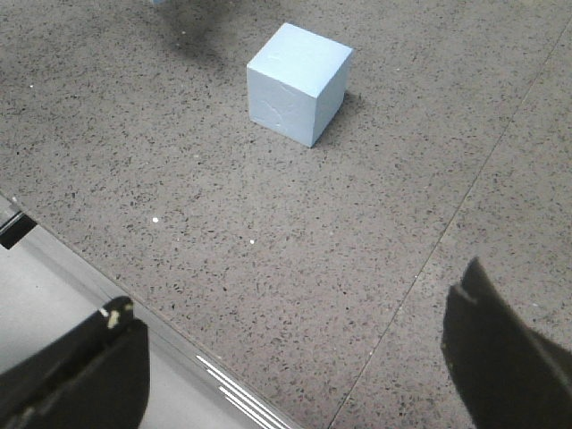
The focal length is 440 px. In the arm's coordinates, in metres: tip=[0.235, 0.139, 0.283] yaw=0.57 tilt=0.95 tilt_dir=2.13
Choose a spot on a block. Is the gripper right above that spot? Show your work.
Block: at (297, 76)
Spot straight below the gripper: (289, 423)
Gap right in the image ≈ 0.009 m
Gap up in the image ≈ 0.218 m
Image right, in the arm's axes = (cos(yaw), sin(yaw)) = (cos(0.57), sin(0.57)) = (0.842, 0.540)
Image up, in the arm's axes = (-sin(yaw), cos(yaw)) = (-0.540, 0.842)
Move = gap right × image right + gap up × image up = 0.009 × (0.842, 0.540) + 0.218 × (-0.540, 0.842) = (-0.110, 0.188) m
Goal = tip + move = (0.235, 0.139) + (-0.110, 0.188) = (0.125, 0.327) m
Distance to move = √((-0.110)² + 0.188²) = 0.218 m
Lined up (within 0.02 m)? 0.218 ≥ 0.02, so no
